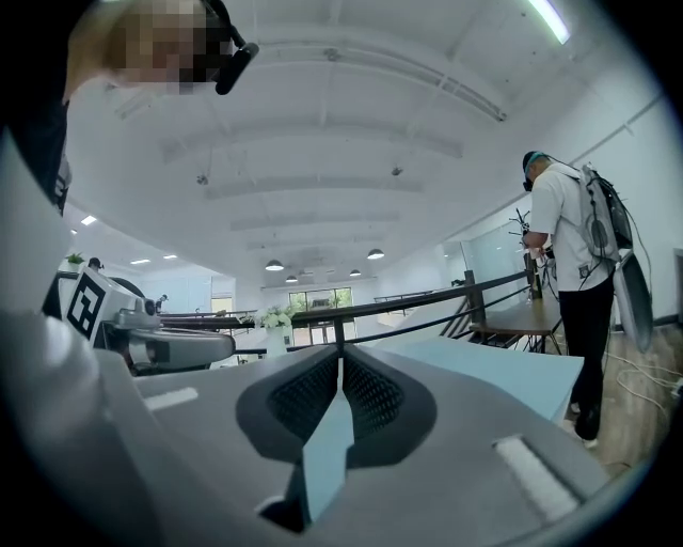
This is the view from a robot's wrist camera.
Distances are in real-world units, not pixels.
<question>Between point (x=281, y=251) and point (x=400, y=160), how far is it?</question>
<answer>Roughly 4.77 metres in a straight line.</answer>
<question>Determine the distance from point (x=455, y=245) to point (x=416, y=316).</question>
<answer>I'd say 3.52 metres.</answer>
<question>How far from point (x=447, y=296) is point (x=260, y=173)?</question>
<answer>Estimated: 3.70 metres.</answer>
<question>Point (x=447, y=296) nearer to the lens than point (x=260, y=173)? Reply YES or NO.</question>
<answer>YES</answer>
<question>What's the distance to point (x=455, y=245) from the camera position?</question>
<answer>Roughly 4.71 metres from the viewpoint.</answer>
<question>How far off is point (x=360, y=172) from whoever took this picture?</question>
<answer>3.22 metres or so.</answer>
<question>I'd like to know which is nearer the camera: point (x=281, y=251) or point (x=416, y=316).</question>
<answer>Point (x=416, y=316) is in front.</answer>
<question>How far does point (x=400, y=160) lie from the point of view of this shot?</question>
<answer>2.91 metres.</answer>
